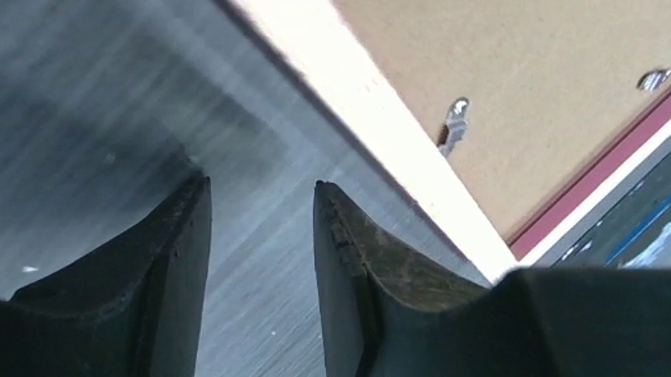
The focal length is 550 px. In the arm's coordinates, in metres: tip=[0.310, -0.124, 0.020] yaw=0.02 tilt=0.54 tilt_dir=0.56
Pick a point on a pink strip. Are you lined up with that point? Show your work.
Pink strip: pixel (639, 133)
Where the gripper would land: (246, 170)
Gap right in the picture ≈ 0.193 m
Gap up in the picture ≈ -0.046 m (as if seen from straight overhead; perspective puts the point's pixel above the landing spot)
Picture right, in the arm's axes = (cos(yaw), sin(yaw)) = (cos(0.02), sin(0.02)) = (1.000, 0.020)
Picture up, in the arm's axes = (-sin(yaw), cos(yaw)) = (-0.020, 1.000)
Move = gap right × picture right + gap up × picture up = 0.193 × (1.000, 0.020) + (-0.046) × (-0.020, 1.000) = (0.194, -0.042) m
Target = tip + move = (0.310, -0.124) + (0.194, -0.042) = (0.504, -0.166) m
Length of the move = √(0.194² + (-0.042)²) = 0.198 m
Lined up (within 0.02 m)? 0.198 ≥ 0.02, so no
